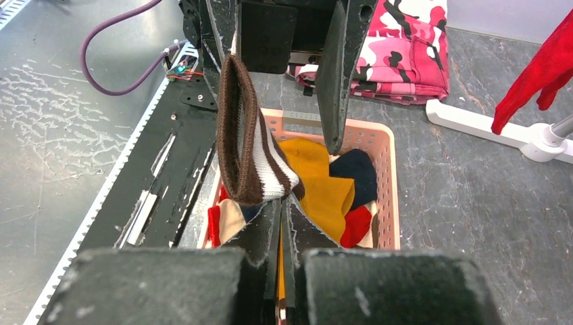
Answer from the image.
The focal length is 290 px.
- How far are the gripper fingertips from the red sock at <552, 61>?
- 8.4 inches.
